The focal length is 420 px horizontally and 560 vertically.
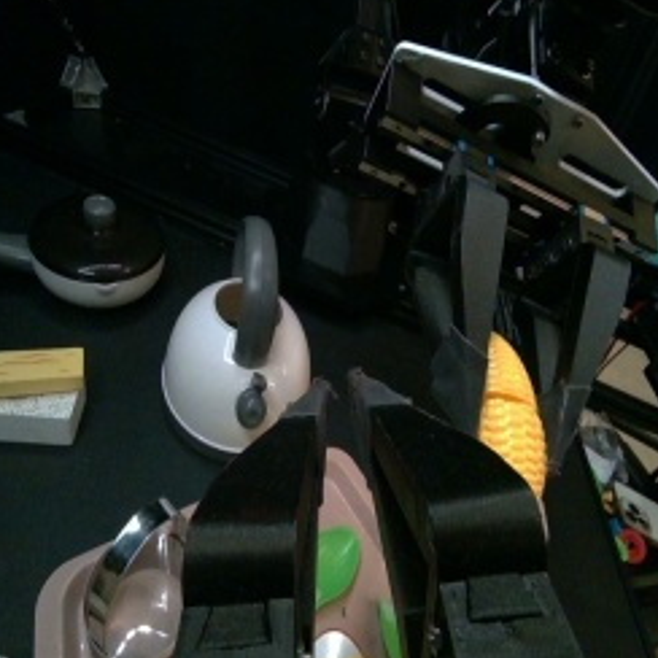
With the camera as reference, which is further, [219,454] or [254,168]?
[254,168]

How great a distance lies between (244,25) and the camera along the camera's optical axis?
591mm

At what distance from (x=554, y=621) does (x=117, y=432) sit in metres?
0.309

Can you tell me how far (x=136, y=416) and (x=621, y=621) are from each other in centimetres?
39.8

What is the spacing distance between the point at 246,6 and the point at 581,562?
2.066ft

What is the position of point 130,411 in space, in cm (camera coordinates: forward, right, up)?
(32.2, -15.4, -4.8)

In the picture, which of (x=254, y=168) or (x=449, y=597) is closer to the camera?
(x=449, y=597)

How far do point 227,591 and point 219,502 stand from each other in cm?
1.3

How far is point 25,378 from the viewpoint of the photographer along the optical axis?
27.3cm

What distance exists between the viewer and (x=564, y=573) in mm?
343

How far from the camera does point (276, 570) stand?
7.0 centimetres

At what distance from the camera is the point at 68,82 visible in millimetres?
624

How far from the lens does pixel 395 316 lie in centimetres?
48.9

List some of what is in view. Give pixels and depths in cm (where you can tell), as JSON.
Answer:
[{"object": "corn", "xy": [508, 416]}, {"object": "white kettle", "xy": [235, 365], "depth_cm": 29.4}, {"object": "small pan", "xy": [98, 252], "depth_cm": 36.2}]

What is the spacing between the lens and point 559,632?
0.215ft

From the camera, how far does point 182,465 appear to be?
30.4 centimetres

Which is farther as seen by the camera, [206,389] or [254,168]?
[254,168]

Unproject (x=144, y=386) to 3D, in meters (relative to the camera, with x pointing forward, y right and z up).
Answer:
(0.341, -0.151, -0.036)
